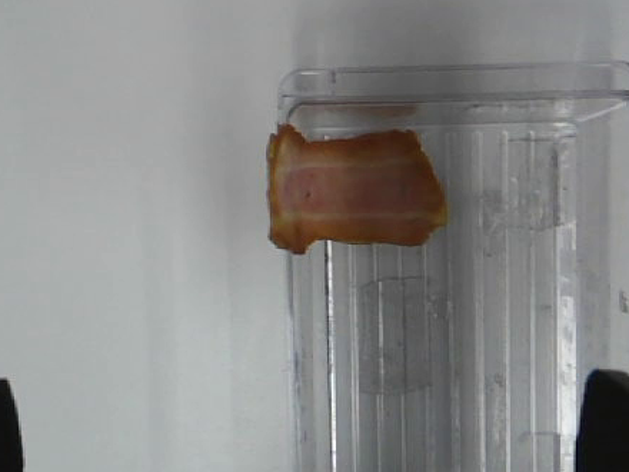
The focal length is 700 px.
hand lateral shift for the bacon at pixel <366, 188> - 3 cm right
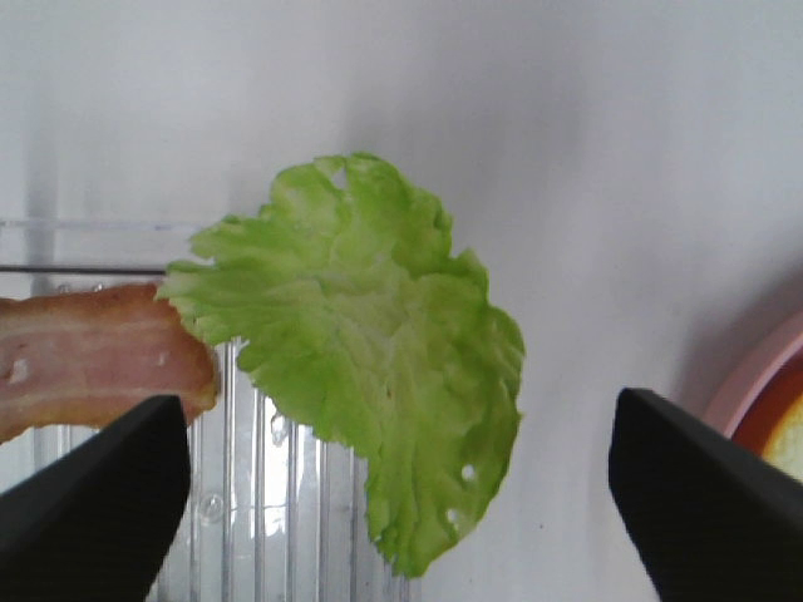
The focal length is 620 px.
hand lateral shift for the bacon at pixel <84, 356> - 10 cm left
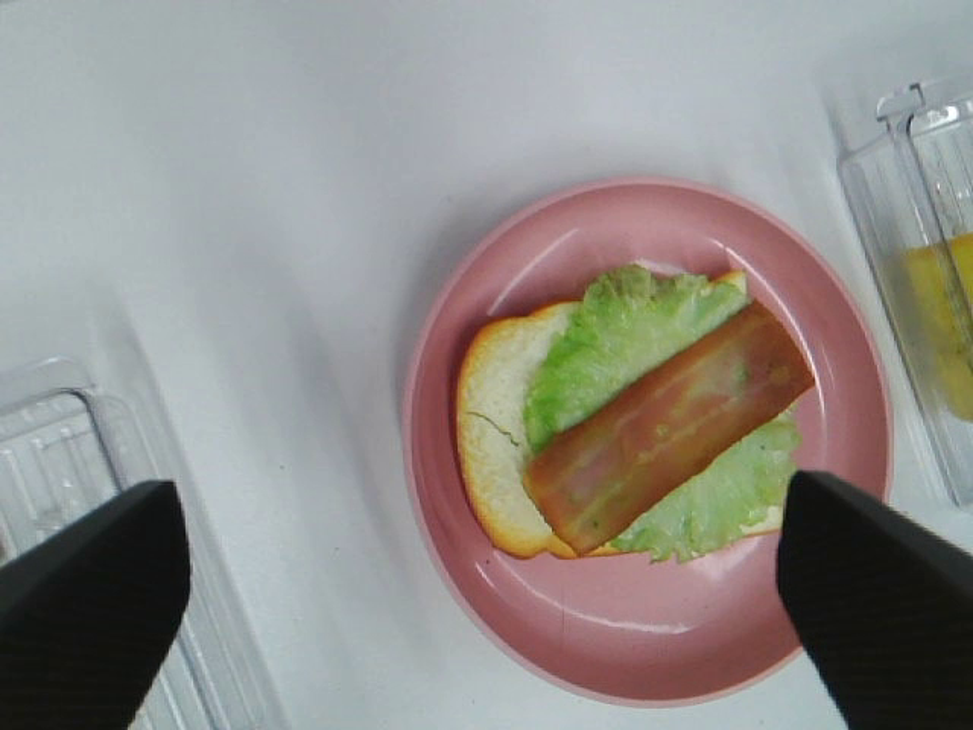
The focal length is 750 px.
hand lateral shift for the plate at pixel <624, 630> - 6 cm right
